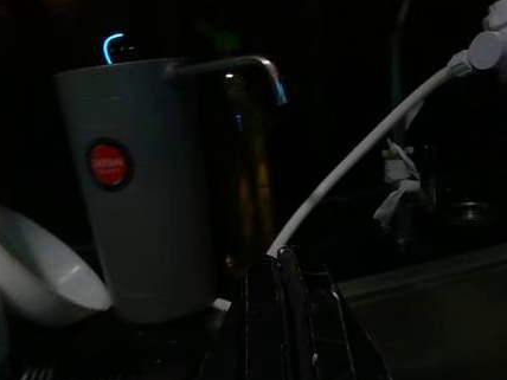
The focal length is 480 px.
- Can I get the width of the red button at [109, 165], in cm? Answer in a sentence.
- The width across the red button at [109, 165] works out to 3.3 cm.
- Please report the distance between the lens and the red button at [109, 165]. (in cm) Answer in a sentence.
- In camera coordinates, the red button at [109, 165] has a depth of 40.2 cm.
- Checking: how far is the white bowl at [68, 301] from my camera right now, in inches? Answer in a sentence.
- The white bowl at [68, 301] appears at a camera distance of 16.2 in.
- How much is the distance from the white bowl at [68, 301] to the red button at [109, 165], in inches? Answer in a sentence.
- The distance separating the white bowl at [68, 301] and the red button at [109, 165] is roughly 4.8 in.
